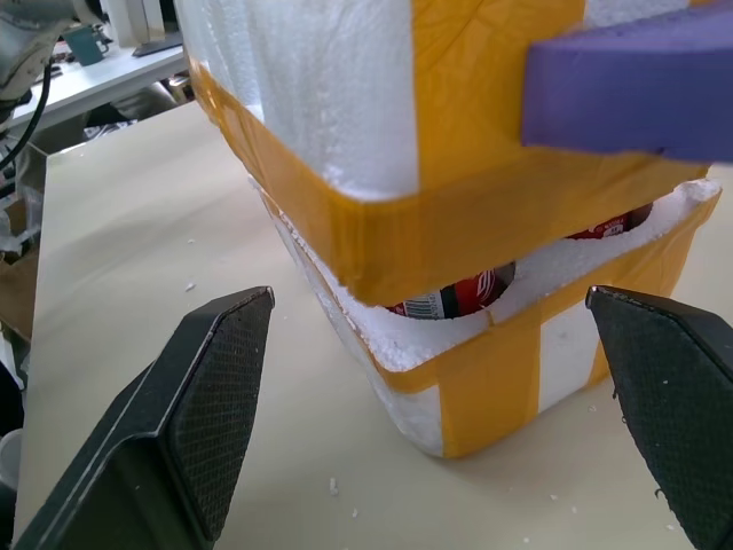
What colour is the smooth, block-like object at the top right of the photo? Purple
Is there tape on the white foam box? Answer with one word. Yes
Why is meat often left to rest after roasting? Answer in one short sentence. Resting helps the meat keep its juices when it is cut.
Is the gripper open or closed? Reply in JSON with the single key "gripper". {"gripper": "open"}
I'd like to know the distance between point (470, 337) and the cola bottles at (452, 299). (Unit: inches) around 0.6 in
